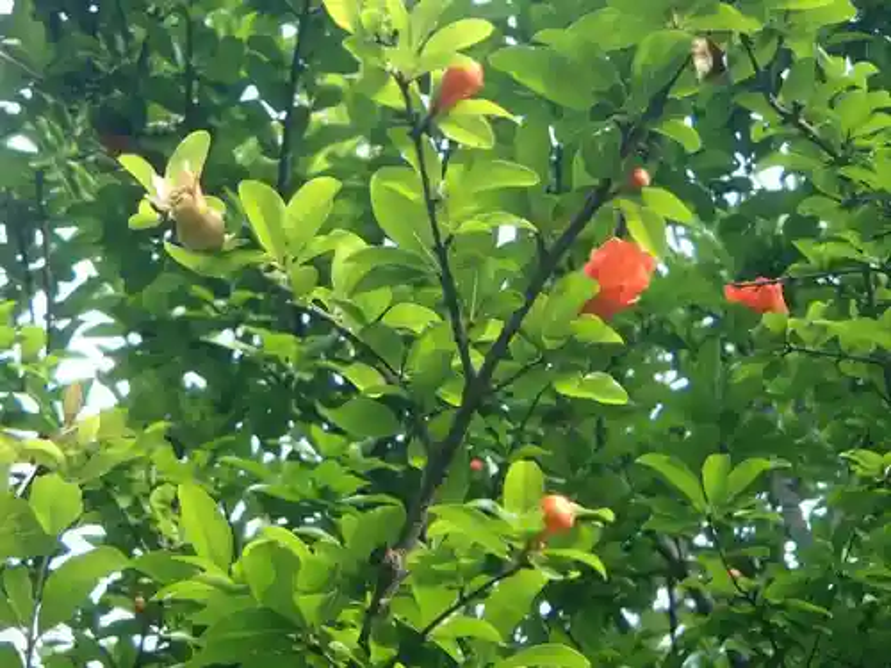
### I'd like the real length of the dark branch fork near (x=492, y=358), please. Report lengths in centimetres.
35.9 cm.

### I'd like the real length of the small orange fruit near (x=458, y=86), please. Report lengths in centimetres.
3.6 cm.

### I'd like the real length of the green leaf near (x=546, y=75), please. Report lengths in centimetres.
5.9 cm.

### I'd like the real length of the pointed leaf near (x=205, y=526), please. Report lengths in centimetres.
5.1 cm.

### Would the small orange fruit near (x=458, y=86) go between two walls 4.4 cm apart? Answer yes or no.
Yes.

### What's the depth of the pointed leaf near (x=205, y=526) in this frame? Report lengths in centimetres.
101.6 cm.

